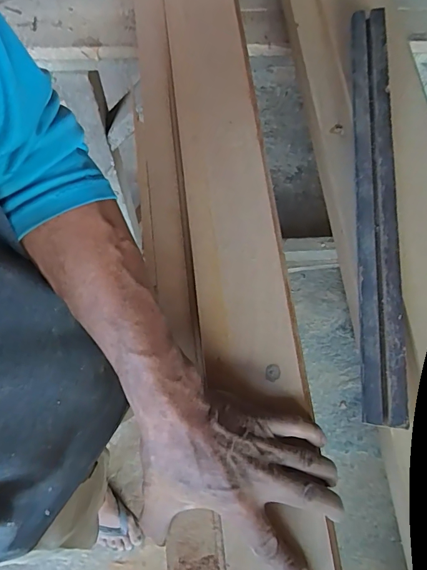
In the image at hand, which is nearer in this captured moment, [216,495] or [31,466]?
[216,495]

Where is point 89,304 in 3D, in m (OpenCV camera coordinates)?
(-0.090, 0.014, 0.293)

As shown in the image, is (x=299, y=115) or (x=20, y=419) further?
(x=299, y=115)

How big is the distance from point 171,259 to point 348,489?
1.101m

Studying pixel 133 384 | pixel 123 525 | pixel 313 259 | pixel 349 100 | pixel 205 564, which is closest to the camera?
pixel 133 384

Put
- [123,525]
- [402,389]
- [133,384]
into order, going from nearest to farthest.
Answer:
[133,384] < [402,389] < [123,525]

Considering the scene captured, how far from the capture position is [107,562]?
1086 millimetres

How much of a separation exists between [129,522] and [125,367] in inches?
39.23

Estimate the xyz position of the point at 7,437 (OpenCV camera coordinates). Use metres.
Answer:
(-0.147, 0.108, 0.286)

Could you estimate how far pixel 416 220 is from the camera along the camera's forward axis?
0.422 m

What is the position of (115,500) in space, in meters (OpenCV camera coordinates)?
(-0.265, 0.582, 1.084)

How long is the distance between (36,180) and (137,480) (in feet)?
3.549

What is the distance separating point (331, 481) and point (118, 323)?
0.219 m

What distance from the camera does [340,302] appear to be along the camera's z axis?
52.61 inches

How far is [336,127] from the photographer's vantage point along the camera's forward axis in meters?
0.467

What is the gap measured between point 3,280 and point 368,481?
1246mm

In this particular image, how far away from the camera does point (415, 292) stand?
39.6 centimetres

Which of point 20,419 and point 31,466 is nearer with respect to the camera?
point 20,419

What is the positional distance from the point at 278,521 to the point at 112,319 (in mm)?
206

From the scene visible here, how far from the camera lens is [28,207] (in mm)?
283

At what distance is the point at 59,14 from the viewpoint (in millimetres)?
555

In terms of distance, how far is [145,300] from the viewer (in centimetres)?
30.1

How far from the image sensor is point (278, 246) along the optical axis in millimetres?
409
